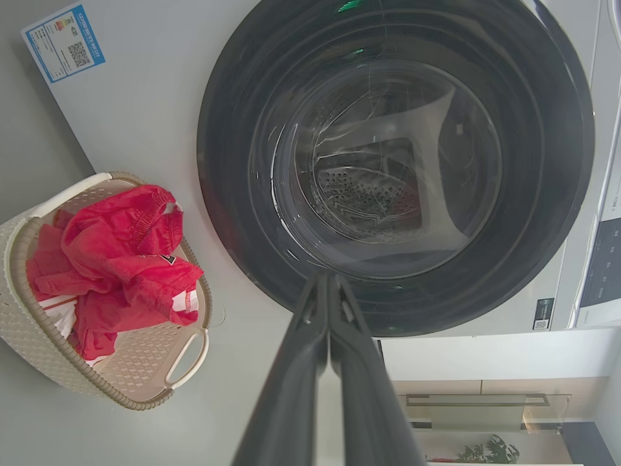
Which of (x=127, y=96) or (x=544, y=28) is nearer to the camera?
(x=544, y=28)

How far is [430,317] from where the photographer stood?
17.60 inches

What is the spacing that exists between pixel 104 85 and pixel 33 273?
24.9 centimetres

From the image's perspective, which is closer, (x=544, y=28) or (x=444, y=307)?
(x=544, y=28)

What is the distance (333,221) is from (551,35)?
324 mm

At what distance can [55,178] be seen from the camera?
1.422 feet

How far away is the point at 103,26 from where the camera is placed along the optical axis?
377 millimetres

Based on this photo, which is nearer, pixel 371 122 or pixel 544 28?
pixel 544 28

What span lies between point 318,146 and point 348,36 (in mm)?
135

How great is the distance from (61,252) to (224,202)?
182 mm

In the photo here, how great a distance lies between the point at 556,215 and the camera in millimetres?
354

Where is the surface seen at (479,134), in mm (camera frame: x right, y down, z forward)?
(210, -122, 385)

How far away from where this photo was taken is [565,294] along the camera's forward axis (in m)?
0.465

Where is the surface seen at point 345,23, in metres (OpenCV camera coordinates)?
(0.036, -0.217, 0.330)

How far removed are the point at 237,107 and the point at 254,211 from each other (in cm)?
13.4

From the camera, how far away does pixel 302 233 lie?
1.573 ft

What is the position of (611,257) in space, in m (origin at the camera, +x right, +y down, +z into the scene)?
(0.446, 0.035, 0.433)

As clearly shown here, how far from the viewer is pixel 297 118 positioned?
0.410 m

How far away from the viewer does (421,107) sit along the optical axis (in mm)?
389

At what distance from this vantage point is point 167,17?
14.30 inches

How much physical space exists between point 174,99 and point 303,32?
0.595 feet
